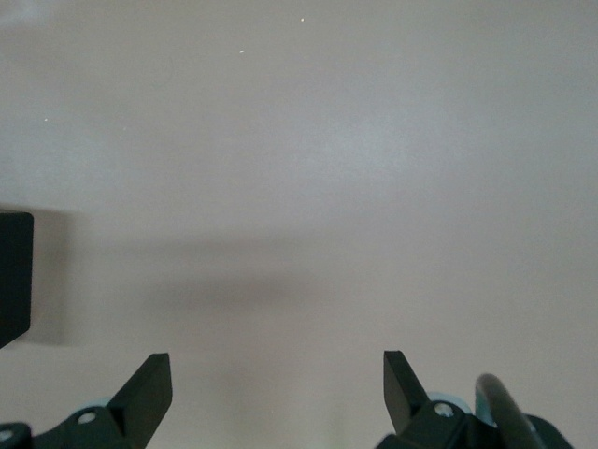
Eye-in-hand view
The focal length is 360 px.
depth of the spot at pixel <371, 17> = 591 millimeters
range the spot at pixel <283, 367> to the spot at pixel <351, 247> = 253 millimeters
the spot at pixel <471, 209> range from camera = 621 millimeters
